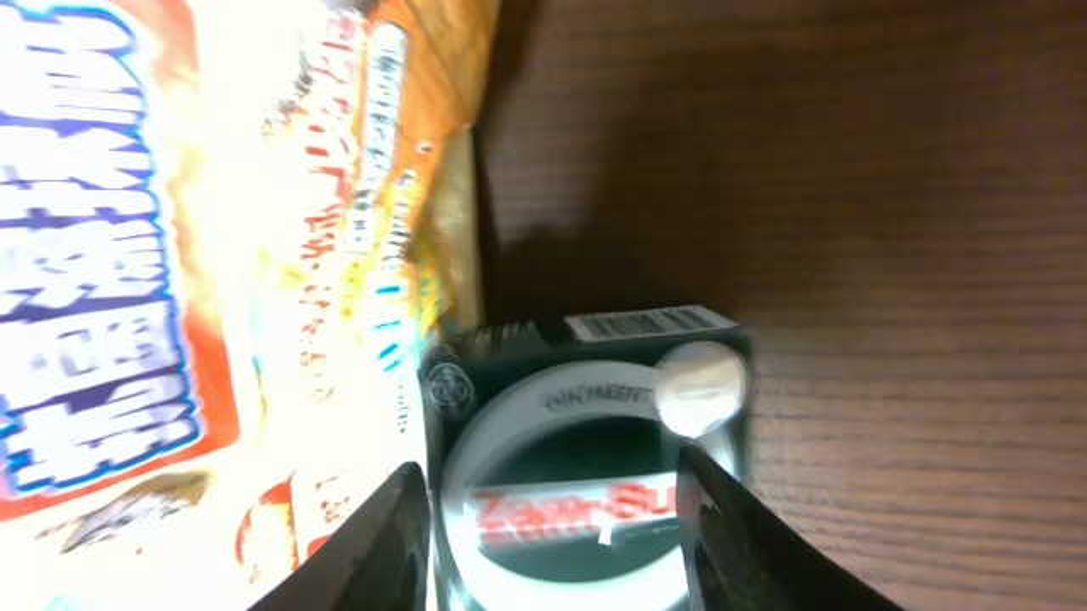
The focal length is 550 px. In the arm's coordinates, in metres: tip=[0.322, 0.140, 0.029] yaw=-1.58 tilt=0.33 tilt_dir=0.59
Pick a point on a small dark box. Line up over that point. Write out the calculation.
Small dark box: at (586, 399)
Spot straight below the gripper: (539, 499)
Offset right in the picture ≈ 0.007 m
Offset up in the picture ≈ 0.017 m
Picture right, in the arm's axes = (cos(yaw), sin(yaw)) = (cos(-1.58), sin(-1.58)) = (-0.009, -1.000)
Picture up, in the arm's axes = (-sin(yaw), cos(yaw)) = (1.000, -0.009)
Move = offset right × picture right + offset up × picture up = 0.007 × (-0.009, -1.000) + 0.017 × (1.000, -0.009) = (0.017, -0.007) m
Goal = tip + move = (0.322, 0.140) + (0.017, -0.007) = (0.339, 0.133) m
Distance to move = √(0.017² + (-0.007)²) = 0.018 m
Lined up to begin with (within 0.02 m)? 0.018 < 0.02, so yes
